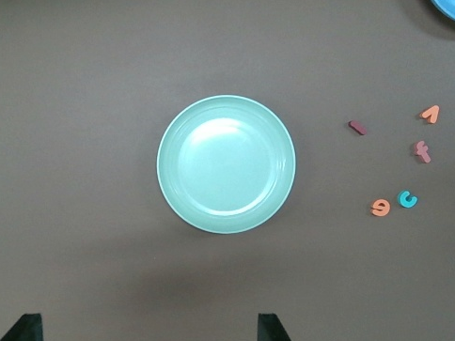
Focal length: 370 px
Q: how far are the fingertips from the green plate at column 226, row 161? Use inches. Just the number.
15.5
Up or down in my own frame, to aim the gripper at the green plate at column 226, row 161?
up
